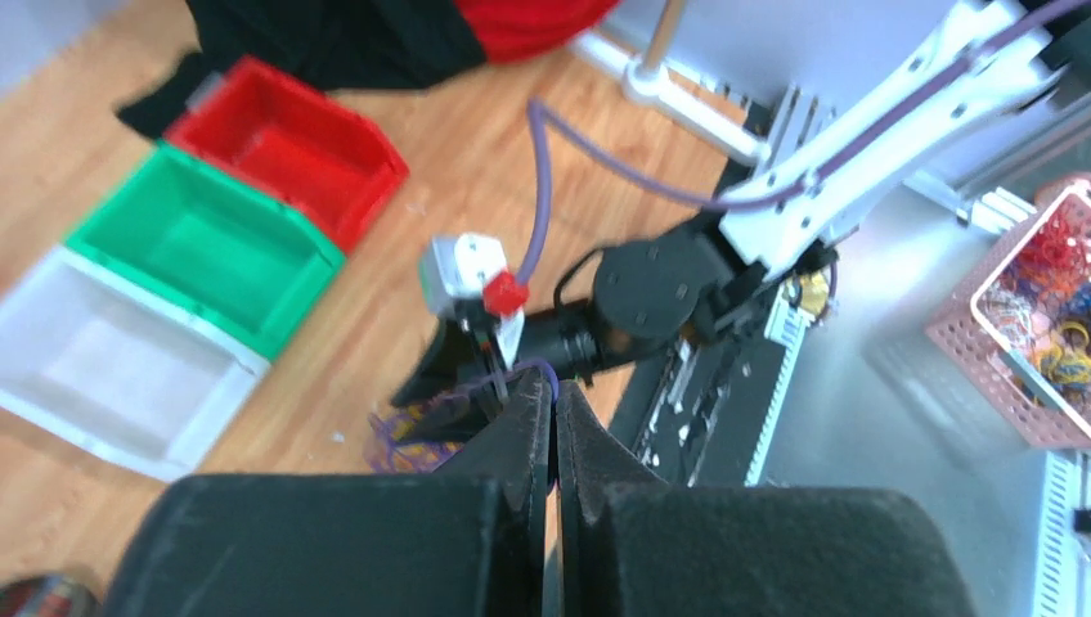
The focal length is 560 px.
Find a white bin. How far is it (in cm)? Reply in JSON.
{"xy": [126, 375], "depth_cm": 49.3}
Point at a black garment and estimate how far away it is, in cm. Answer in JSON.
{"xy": [346, 44], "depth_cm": 64.5}
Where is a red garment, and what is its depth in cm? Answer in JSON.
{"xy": [520, 26], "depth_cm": 62.4}
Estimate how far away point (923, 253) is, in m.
0.74
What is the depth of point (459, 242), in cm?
29.5
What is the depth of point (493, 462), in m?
0.09
